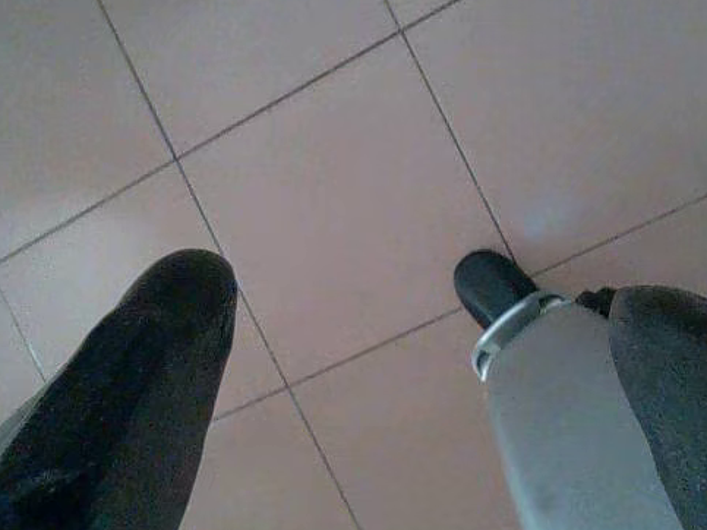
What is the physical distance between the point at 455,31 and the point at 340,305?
0.320m

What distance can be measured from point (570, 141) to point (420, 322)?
0.249 m

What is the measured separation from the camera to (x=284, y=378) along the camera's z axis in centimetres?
71.1

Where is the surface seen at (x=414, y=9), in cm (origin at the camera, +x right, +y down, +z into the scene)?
(6.4, -26.7, 61.1)

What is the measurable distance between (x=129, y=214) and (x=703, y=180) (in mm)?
638

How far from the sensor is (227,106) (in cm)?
67.8

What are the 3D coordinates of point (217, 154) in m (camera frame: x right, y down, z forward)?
(-0.156, -0.128, 0.689)

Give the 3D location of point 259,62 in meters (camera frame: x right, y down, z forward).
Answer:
(-0.104, -0.226, 0.662)

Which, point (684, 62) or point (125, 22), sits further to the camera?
point (125, 22)

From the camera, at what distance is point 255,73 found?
665 millimetres

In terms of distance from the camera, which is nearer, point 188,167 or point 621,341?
point 621,341

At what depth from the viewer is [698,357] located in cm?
7.4

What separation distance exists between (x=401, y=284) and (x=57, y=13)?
1.719 ft

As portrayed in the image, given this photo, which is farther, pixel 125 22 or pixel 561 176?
pixel 125 22

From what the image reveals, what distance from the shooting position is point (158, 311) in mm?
79

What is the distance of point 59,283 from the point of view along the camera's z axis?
2.511 ft

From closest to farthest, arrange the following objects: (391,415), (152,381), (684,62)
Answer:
(152,381)
(684,62)
(391,415)

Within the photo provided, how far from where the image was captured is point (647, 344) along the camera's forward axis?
0.089m

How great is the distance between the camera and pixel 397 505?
2.284ft

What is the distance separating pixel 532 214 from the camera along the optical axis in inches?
24.02

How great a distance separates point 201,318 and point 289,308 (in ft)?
2.011

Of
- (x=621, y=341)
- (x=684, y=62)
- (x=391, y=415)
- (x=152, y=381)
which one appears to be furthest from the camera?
(x=391, y=415)

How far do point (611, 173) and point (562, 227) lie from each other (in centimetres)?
7.2
